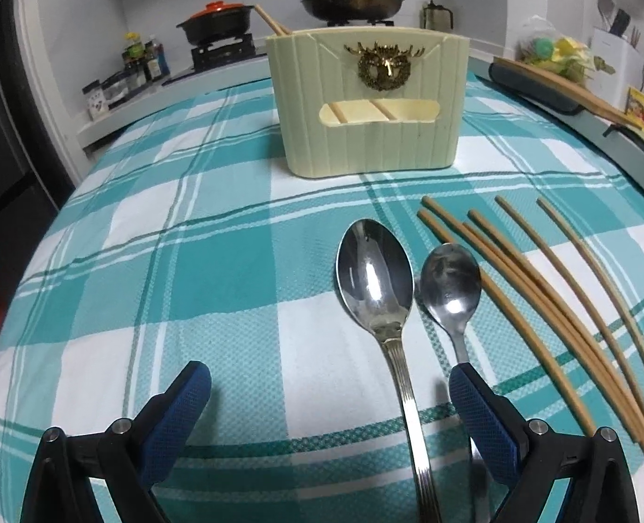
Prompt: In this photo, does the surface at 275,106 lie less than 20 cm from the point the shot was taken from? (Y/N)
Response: N.

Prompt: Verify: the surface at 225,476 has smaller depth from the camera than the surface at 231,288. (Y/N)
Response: Y.

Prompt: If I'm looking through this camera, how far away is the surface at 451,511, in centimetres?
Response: I'd say 7.5 cm.

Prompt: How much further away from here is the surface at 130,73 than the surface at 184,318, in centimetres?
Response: Just about 45.3 cm.

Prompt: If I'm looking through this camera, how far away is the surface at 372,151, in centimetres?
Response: The surface at 372,151 sits about 22.4 cm away.

